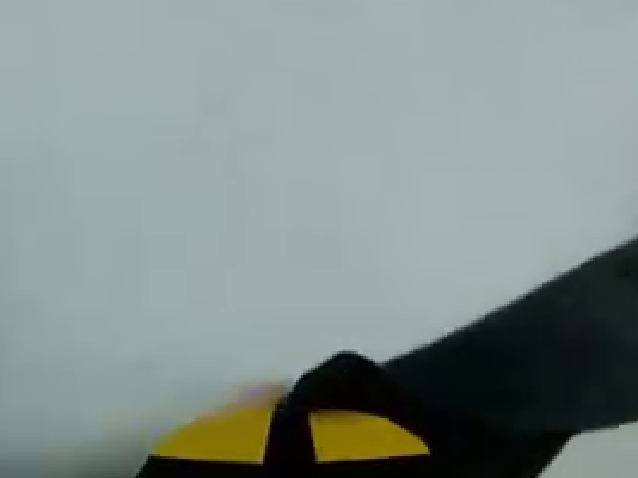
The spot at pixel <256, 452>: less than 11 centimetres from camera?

yep

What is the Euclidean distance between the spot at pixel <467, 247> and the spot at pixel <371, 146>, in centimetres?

around 5.1 centimetres

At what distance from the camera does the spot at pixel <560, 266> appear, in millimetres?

around 198 millimetres

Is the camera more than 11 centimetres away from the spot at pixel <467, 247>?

yep

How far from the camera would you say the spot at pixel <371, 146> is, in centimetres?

around 17.9 centimetres

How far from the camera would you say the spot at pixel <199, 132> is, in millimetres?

around 154 millimetres

